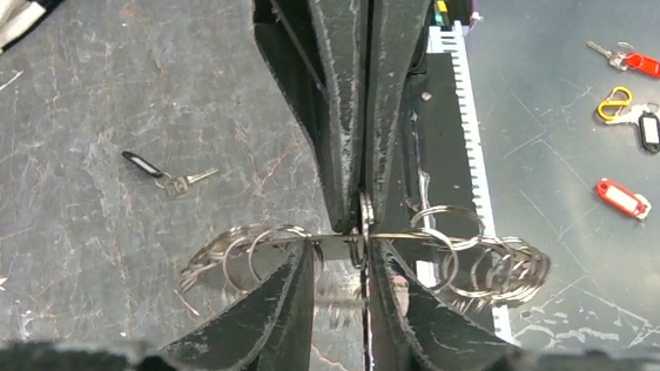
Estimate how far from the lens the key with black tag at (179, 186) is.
Roughly 19.9 in.
